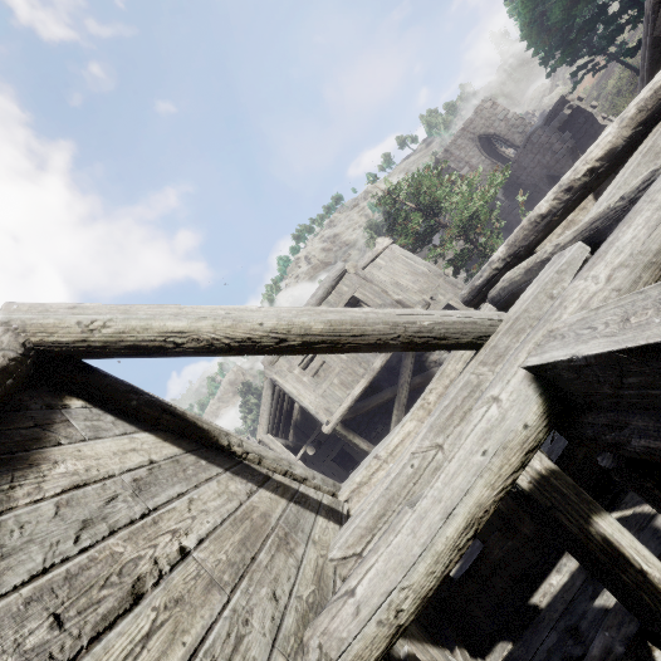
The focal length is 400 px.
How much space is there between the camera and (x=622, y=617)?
4632 mm

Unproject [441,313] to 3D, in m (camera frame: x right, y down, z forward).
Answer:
(1.15, -0.18, 4.30)

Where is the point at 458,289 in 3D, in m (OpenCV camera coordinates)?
(4.80, -1.56, 15.61)

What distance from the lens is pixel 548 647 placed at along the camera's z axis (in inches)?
211

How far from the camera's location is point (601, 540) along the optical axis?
384 cm

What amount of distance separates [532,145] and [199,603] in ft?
94.7

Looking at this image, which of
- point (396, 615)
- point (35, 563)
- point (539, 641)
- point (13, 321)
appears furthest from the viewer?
point (539, 641)

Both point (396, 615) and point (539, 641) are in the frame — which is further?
point (539, 641)

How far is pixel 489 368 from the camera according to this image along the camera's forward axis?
4.14m

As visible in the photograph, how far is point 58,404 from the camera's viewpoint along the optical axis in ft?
9.44

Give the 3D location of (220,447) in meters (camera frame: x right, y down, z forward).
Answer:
(-1.24, 1.31, 4.42)

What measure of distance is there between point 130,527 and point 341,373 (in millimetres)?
11001

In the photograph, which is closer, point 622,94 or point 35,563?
point 35,563

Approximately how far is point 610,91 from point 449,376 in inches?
1550

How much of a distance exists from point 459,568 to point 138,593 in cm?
593

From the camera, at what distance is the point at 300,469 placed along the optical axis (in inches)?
225

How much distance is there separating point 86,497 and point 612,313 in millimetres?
3001

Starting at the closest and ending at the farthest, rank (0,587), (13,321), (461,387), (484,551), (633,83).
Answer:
(0,587), (13,321), (461,387), (484,551), (633,83)

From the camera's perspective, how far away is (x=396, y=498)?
12.9ft

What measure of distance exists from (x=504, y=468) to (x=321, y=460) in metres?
15.6

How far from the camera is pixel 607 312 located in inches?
85.3

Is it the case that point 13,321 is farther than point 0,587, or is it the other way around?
point 13,321

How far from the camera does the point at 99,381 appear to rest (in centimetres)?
335
